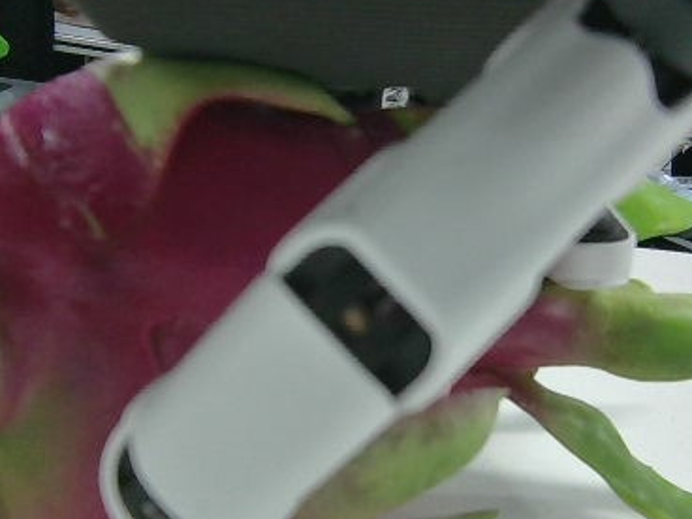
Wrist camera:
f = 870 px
**Using depth, how far is the dragon fruit located at (85,365) from point (378,484)? A rough figure will do.**
0.06 metres

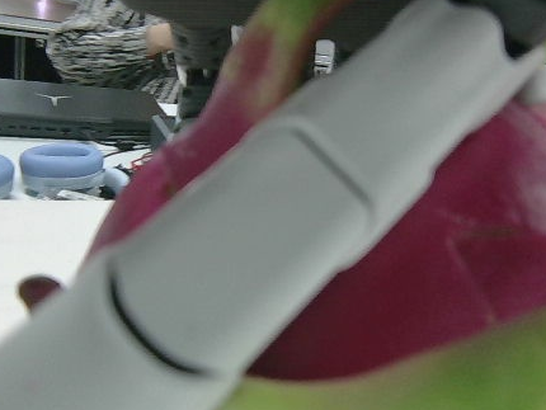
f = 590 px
**Using depth, how far is the fruit located at (492,268) from point (330,140)? A rough figure will do.**
0.03 metres

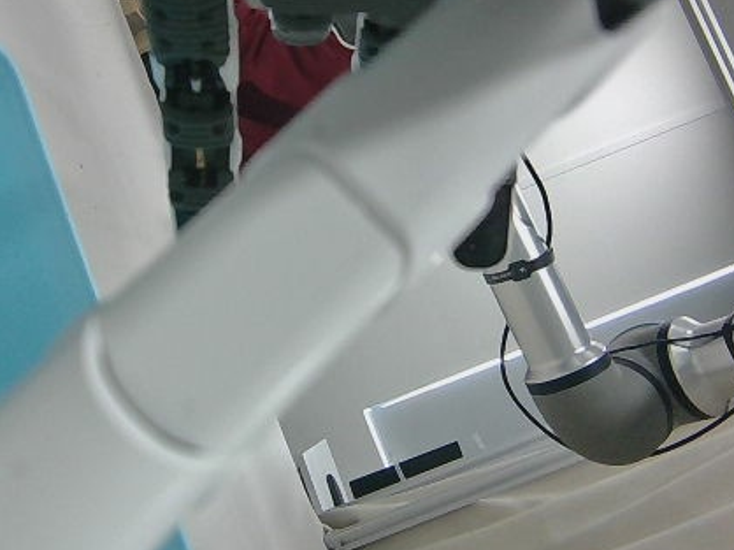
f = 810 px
**Using depth, how far is point (450,97) from point (239,248)? A rough figure will do.**
0.02 metres

